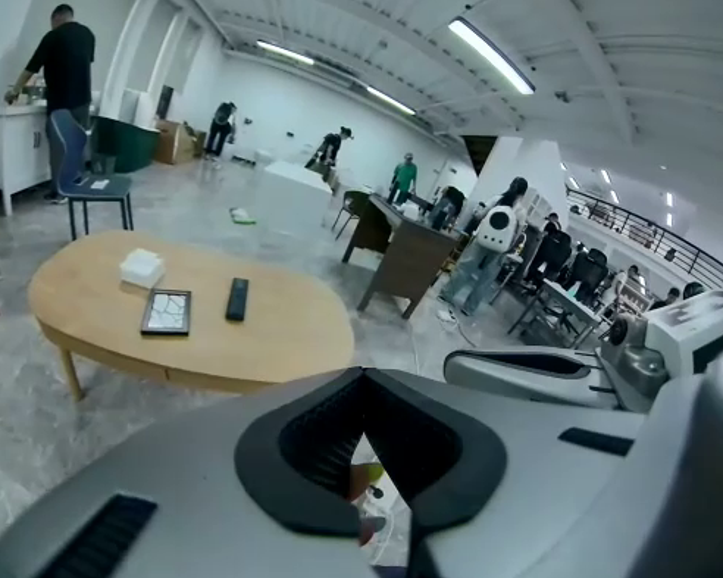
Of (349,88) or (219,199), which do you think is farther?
(349,88)

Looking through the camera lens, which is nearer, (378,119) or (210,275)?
(210,275)

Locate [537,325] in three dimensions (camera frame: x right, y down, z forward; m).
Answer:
(2.107, 0.504, 2.274)

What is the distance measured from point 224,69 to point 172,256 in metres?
5.87

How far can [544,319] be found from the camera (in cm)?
226.2

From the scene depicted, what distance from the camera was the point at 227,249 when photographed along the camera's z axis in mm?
1569

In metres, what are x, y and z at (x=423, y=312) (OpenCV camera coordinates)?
(0.575, 0.224, 2.009)

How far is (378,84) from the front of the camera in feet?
10.96

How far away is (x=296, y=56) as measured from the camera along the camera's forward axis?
2870mm

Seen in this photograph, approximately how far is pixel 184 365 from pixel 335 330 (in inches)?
16.47

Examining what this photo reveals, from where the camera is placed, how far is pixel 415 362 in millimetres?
1395

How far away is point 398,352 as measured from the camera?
1422 mm

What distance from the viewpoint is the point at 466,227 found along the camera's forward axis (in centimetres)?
357.3

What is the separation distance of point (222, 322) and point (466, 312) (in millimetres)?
2396

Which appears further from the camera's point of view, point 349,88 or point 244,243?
point 349,88

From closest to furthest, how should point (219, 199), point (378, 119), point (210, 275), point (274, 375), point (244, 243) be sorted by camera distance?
1. point (274, 375)
2. point (210, 275)
3. point (244, 243)
4. point (219, 199)
5. point (378, 119)

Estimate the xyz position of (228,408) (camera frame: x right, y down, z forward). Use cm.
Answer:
(-4.7, 4.4, 6.9)

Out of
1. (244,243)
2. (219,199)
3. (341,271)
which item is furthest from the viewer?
(219,199)

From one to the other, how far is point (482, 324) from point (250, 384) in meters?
2.41

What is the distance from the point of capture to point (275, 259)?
175.5cm

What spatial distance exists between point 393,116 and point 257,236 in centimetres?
466.4

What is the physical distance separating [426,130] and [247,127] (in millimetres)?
4379

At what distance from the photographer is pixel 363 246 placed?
2110 millimetres
